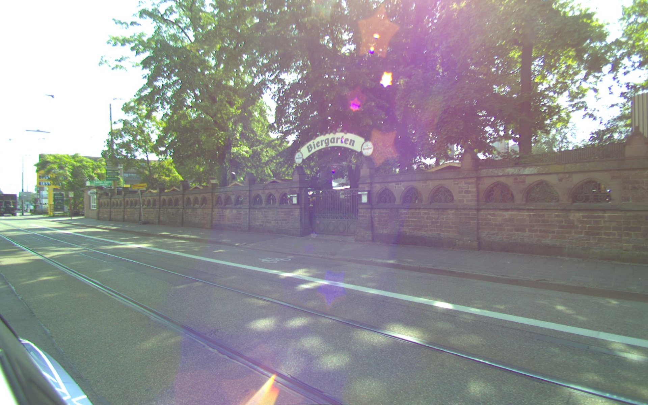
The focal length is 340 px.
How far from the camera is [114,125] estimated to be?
29181mm

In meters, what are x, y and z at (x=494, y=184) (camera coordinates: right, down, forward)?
(4.76, -0.44, 9.11)

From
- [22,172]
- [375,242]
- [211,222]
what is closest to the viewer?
[375,242]

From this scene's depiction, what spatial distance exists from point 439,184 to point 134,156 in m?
27.9

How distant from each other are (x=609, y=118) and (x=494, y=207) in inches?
428

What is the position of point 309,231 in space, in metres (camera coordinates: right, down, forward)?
(-0.38, 1.23, 14.22)

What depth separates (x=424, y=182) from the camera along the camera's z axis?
1040 cm

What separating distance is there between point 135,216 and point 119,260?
1915 cm

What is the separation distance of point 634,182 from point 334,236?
29.5ft

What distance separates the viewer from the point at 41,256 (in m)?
10.5

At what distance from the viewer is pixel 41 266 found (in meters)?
8.41

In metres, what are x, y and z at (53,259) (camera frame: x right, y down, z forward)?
(-7.65, 1.63, 9.70)

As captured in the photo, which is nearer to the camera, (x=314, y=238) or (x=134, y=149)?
(x=314, y=238)

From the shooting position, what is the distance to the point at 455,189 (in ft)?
32.0

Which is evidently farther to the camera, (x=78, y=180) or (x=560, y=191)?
(x=78, y=180)

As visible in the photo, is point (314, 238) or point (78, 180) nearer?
point (314, 238)

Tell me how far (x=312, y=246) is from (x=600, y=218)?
25.5 feet

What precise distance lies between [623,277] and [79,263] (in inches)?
478

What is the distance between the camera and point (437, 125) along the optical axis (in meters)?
12.5

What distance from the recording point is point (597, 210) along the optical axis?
7600 millimetres

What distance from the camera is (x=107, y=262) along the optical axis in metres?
8.94

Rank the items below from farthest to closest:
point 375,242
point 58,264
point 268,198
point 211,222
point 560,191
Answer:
point 211,222 → point 268,198 → point 375,242 → point 58,264 → point 560,191

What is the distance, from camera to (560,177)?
8084 mm
